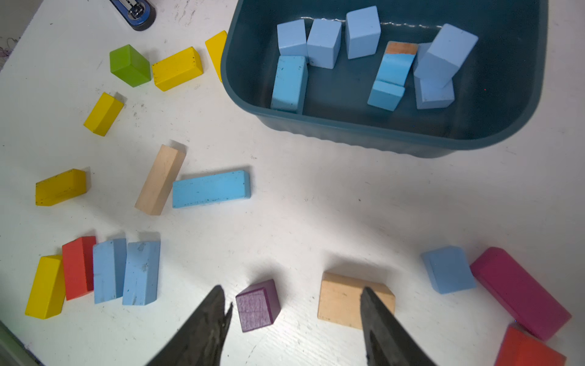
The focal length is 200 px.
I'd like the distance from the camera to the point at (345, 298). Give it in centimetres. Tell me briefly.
I'd estimate 17.0 cm.

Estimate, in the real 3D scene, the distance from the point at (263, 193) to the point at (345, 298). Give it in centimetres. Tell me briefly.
I get 12.3 cm.

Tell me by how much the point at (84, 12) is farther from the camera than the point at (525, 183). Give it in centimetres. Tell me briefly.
13.7 cm more distance.

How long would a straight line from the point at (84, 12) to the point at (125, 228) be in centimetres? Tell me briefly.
Around 33.8 cm.

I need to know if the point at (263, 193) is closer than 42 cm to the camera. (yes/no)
yes

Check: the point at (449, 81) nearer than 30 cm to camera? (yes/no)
yes

